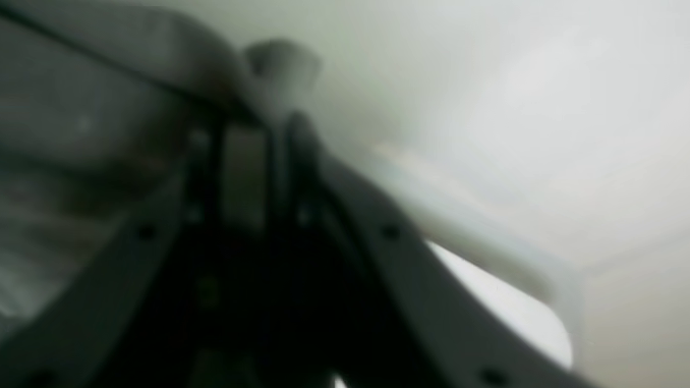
the depth at the spot at pixel x=416, y=314 in centimeters?
6.9 centimetres or so.
Tell me if the spot at pixel x=397, y=15 is nearer to the camera than 30 centimetres. (Y/N)
N
I'm trying to figure out if the spot at pixel x=362, y=26 or the spot at pixel x=106, y=269 is closer to the camera. Which?
The spot at pixel x=106, y=269 sits closer.
I'd like the distance from the camera to the spot at pixel x=585, y=60. Use centimeters.
About 55.8 centimetres from the camera.
What's the camera depth reading for the spot at pixel x=669, y=61 in centimeters?
Looks like 53.9 centimetres.
